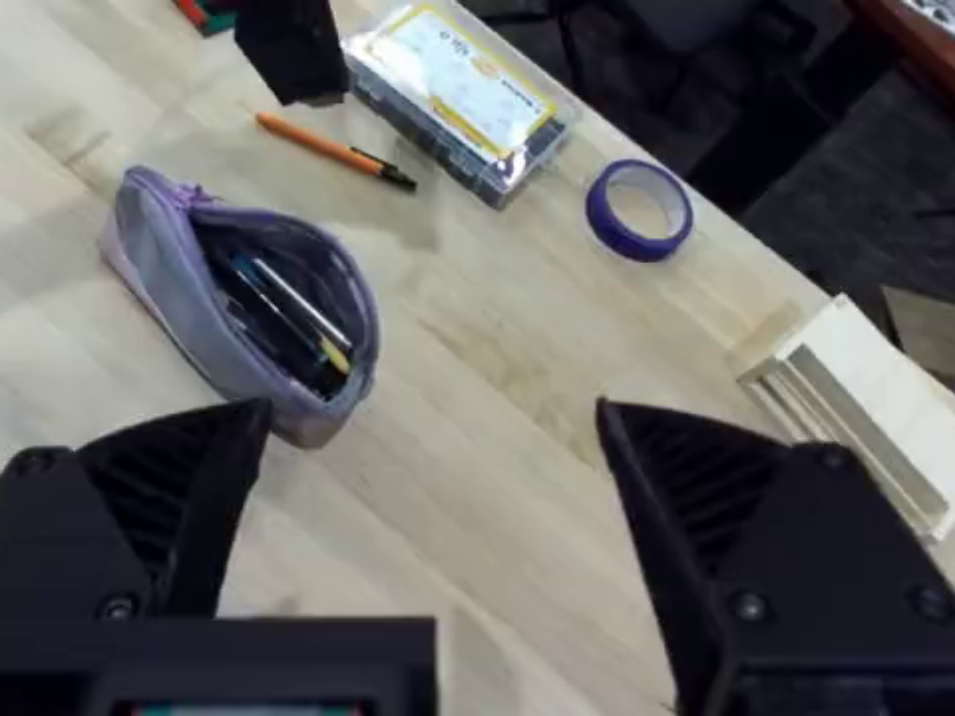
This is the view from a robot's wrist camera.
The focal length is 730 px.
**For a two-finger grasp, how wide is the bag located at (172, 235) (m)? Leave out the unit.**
0.117

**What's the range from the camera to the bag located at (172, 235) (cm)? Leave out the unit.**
44.6

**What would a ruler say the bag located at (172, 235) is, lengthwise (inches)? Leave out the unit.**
8.2

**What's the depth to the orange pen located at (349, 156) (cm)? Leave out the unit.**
60.9

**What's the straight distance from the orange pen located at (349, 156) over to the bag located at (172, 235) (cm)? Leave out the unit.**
20.8

